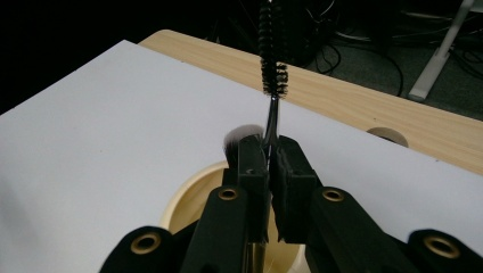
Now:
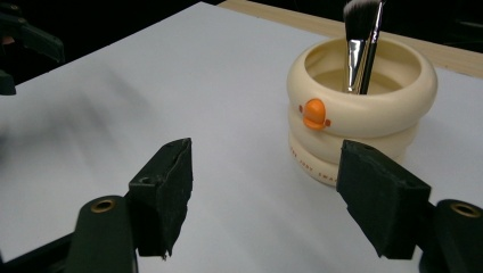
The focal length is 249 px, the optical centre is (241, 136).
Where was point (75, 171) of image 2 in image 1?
out of view
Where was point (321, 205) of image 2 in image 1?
out of view
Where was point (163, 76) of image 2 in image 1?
[71, 155]
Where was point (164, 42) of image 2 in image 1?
[78, 102]
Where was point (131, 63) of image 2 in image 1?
[37, 135]
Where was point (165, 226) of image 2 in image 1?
on the gripper
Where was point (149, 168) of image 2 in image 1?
on the gripper
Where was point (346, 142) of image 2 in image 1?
on the gripper
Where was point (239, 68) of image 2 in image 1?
[156, 140]
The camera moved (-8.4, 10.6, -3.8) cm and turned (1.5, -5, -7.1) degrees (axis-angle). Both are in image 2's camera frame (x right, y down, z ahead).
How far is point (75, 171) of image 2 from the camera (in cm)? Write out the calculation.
In image 1: out of view, so can't triangulate
Depth by eye: about 29.2 cm
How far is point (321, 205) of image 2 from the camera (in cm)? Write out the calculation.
In image 1: out of view, so can't triangulate
Depth by eye: about 21.1 cm
